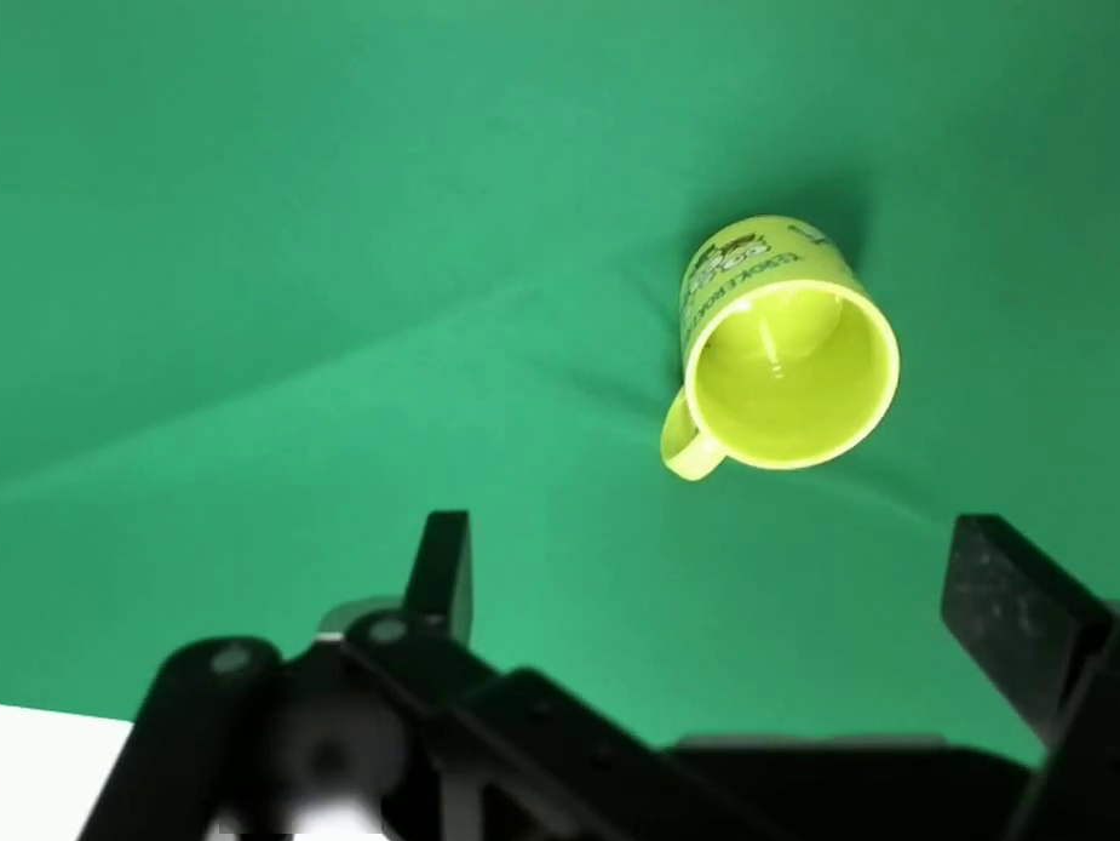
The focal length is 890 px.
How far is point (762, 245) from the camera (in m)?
0.39
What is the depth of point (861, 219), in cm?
42.8
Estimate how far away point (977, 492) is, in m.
0.49
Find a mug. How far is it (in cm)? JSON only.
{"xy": [791, 370], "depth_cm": 44.0}
